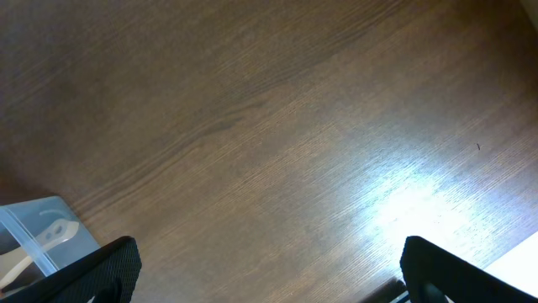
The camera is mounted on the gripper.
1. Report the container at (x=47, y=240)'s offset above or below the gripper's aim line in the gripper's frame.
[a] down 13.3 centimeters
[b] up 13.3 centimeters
a
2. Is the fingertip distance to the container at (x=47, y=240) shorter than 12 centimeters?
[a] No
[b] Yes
a
